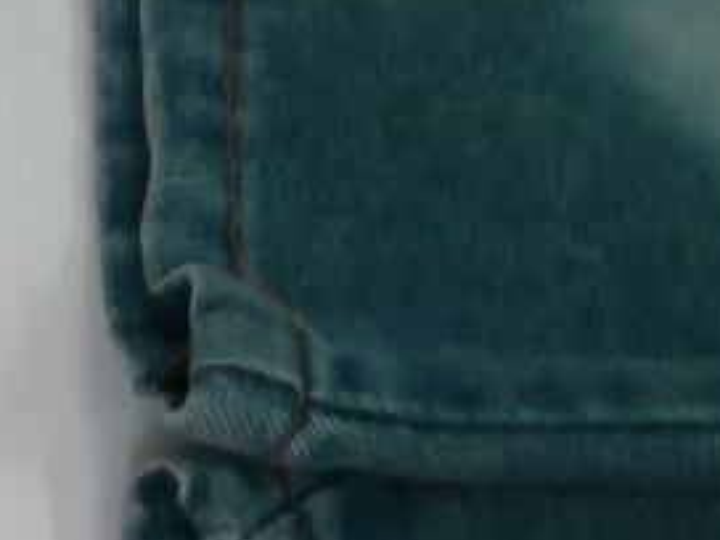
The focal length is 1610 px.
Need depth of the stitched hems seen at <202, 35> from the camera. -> 9.8 inches
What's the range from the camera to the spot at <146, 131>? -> 9.6 inches
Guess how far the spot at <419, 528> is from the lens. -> 9.1 inches
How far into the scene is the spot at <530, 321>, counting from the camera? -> 10.0 inches
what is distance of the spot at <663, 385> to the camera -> 9.4 inches
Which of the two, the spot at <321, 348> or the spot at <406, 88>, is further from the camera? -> the spot at <406, 88>
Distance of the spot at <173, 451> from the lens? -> 9.0 inches
